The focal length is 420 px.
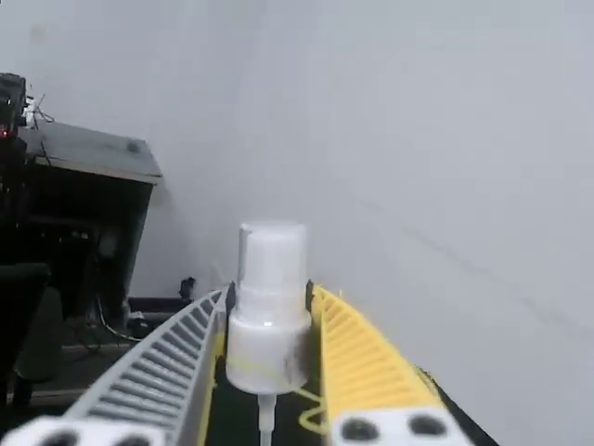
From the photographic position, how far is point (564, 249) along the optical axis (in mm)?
509

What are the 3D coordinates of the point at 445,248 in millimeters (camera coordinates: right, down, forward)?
(237, 45, 635)

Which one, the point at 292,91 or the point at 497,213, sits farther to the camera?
the point at 292,91

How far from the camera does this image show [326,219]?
2.729 feet

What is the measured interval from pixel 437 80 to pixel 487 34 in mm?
90

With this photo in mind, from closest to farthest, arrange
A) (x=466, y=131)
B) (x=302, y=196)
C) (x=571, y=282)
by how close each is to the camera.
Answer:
(x=571, y=282)
(x=466, y=131)
(x=302, y=196)

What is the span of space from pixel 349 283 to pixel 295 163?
29.1cm

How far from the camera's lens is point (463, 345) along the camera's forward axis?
1.983ft

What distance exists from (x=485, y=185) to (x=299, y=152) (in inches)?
16.19

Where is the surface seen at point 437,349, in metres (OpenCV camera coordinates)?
(0.226, 0.197, 0.635)

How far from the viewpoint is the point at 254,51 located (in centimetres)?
105.0

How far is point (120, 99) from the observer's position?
1.056 m

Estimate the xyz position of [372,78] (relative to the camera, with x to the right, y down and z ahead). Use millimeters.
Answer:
(155, -251, 763)

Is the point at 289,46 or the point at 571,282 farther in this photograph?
the point at 289,46

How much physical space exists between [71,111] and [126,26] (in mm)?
243

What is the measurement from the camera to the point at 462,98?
62.8 centimetres

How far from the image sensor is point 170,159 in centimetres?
111.8

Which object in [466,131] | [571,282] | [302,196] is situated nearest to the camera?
[571,282]

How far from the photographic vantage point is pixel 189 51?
1051 millimetres

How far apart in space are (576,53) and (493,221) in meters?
0.227

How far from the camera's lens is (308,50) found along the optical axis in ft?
2.951

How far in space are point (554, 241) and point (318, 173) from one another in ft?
1.454

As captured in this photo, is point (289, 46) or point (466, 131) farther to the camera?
point (289, 46)
